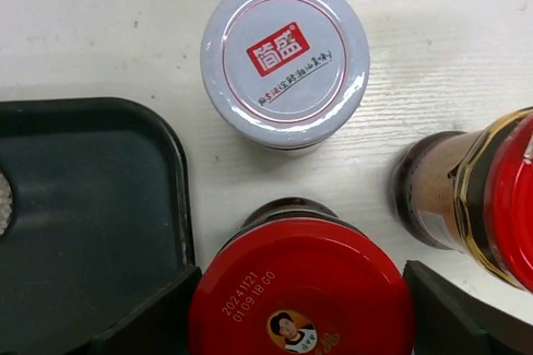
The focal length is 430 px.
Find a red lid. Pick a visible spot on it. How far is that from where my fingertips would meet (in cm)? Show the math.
Where the fingertips would meet: pixel (302, 273), depth: about 14.9 cm
Red lid: pixel (308, 280), depth: about 12.0 cm
Ahead = object depth - fingertip depth = 12.0 - 14.9 = -2.9 cm
Right of the fingertips: about 0.3 cm
Down from the fingertips: about -0.2 cm
Straight-line distance = sqrt(ahead^2 + right^2 + down^2) = sqrt((-2.9)^2 + 0.3^2 + (-0.2)^2) = 2.9 cm
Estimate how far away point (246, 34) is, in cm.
15.1
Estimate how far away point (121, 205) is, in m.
0.244
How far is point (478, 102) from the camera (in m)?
0.257
